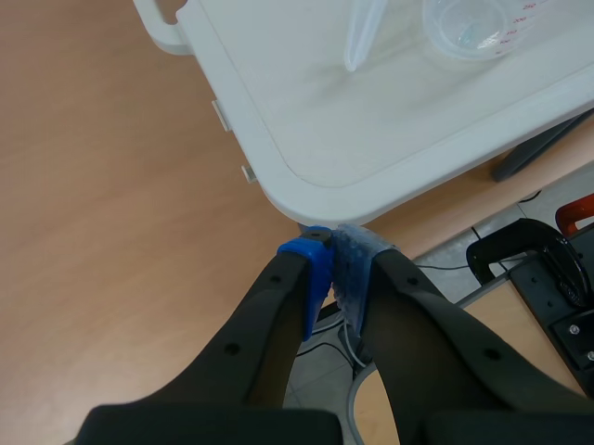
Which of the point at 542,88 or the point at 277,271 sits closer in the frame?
the point at 277,271

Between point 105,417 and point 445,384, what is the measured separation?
5.7 centimetres

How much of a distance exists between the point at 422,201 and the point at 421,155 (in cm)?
22.3

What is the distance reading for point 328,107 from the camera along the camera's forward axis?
256 mm

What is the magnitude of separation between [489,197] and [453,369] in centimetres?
44.4

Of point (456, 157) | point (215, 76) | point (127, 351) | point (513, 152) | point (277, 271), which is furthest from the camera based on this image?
point (127, 351)

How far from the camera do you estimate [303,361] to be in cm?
111.4

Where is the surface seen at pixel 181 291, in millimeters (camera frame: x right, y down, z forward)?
(-154, 80, 472)

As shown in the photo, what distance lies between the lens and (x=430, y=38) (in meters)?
0.261

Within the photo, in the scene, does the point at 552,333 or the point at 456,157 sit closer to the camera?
the point at 456,157

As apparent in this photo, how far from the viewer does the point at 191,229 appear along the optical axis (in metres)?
0.488

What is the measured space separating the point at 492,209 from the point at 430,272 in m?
0.704

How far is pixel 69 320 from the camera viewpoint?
1.554ft

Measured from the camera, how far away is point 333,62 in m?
0.264

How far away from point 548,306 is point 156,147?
53.6cm

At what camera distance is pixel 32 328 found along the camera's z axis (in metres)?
0.474

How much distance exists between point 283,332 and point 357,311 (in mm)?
37

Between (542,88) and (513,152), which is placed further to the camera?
(513,152)

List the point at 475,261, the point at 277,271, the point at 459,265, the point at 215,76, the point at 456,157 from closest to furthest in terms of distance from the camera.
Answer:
the point at 277,271
the point at 456,157
the point at 215,76
the point at 475,261
the point at 459,265

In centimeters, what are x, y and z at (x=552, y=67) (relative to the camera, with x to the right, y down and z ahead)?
(17.4, -11.2, 24.9)

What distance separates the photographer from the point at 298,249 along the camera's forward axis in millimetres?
107

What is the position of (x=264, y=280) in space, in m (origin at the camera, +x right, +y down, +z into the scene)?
(-0.009, 0.013, 0.093)

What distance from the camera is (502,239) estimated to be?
1.555 ft
